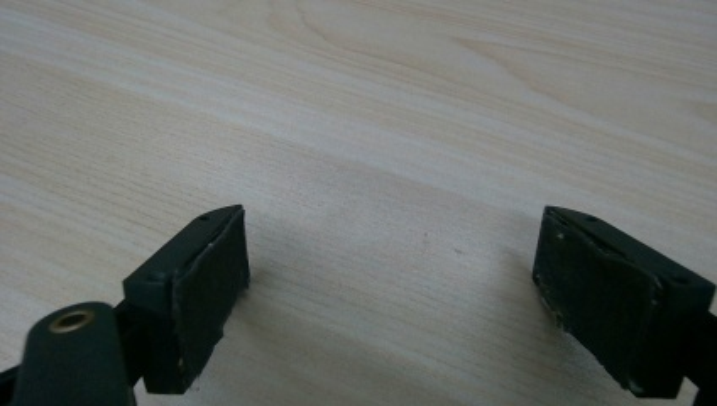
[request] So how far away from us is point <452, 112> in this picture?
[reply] 13.3 cm
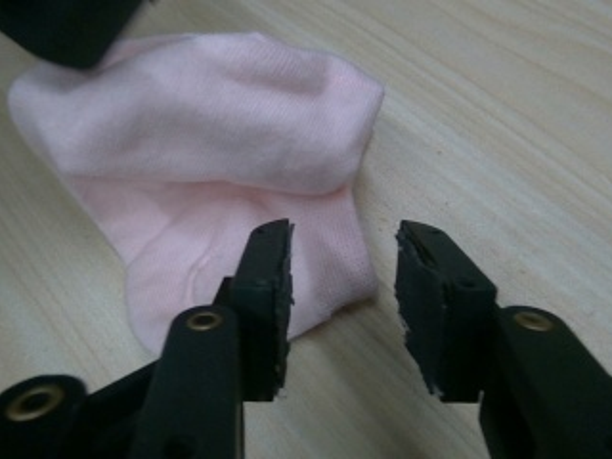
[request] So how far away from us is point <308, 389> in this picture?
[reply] 11.6 cm
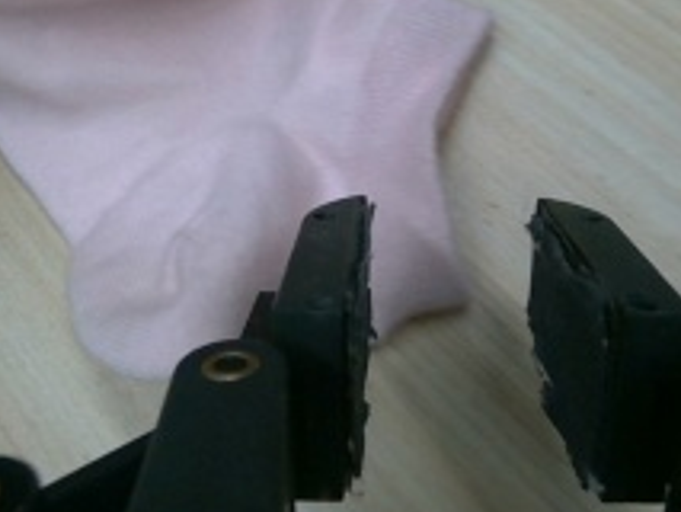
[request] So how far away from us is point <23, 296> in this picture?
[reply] 13.8 cm
